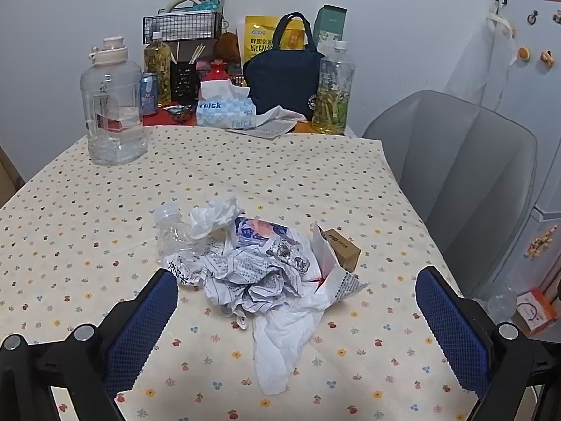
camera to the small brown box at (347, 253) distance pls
I'd say 29.8 cm.

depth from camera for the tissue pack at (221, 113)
63.5 cm.

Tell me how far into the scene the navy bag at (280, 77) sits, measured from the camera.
72.5 cm or so.

